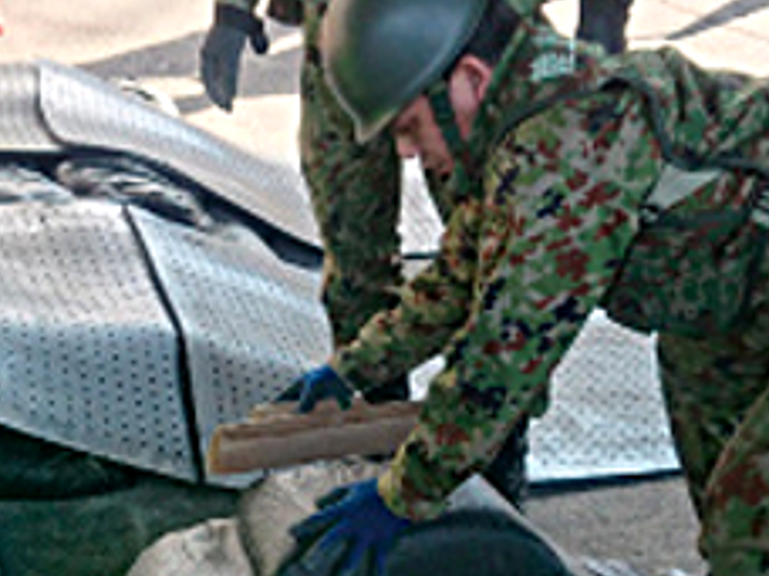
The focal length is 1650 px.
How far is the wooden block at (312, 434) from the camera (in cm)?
284.2
